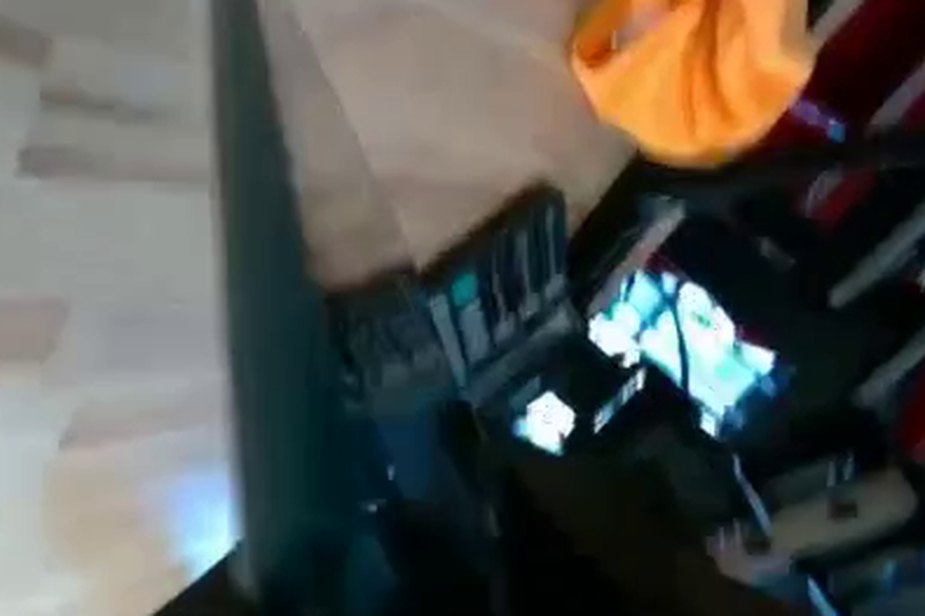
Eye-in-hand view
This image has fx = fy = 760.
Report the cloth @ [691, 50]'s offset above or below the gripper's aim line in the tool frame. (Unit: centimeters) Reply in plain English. You'd move 6.7 cm up.
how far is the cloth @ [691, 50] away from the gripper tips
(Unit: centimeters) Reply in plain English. Looks like 30.7 cm.
